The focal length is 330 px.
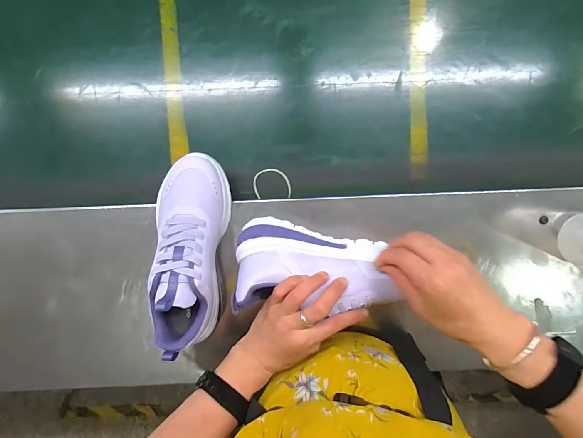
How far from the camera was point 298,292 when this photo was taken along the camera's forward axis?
0.35 metres

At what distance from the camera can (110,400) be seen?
1228 mm

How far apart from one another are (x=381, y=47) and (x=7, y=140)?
561 millimetres

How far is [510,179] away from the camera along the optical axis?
1.654 feet

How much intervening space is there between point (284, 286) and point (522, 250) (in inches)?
14.62

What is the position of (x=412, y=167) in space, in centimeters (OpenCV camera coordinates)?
(17.8, -7.6, 49.0)

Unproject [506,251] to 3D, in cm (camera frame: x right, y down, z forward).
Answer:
(32.5, 4.9, 50.4)

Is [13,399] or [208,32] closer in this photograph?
[208,32]

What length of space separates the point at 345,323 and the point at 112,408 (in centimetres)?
126.9

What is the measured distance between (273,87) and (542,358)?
43.7 centimetres

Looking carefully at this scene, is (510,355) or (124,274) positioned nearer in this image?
(510,355)

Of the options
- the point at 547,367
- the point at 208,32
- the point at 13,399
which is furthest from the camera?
the point at 13,399

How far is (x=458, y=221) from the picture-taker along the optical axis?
465mm

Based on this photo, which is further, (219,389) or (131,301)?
(131,301)

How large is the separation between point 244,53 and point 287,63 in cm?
6.3

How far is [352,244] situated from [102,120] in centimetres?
39.4

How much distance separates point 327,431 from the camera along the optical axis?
0.24 m

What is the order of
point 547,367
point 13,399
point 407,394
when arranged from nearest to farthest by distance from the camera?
1. point 547,367
2. point 407,394
3. point 13,399

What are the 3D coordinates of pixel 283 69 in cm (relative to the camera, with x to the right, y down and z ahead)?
(-1.1, -21.4, 47.6)

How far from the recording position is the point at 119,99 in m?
0.48

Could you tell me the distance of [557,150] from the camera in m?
0.49

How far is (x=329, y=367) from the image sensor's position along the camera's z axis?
0.37m

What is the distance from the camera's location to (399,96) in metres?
0.48
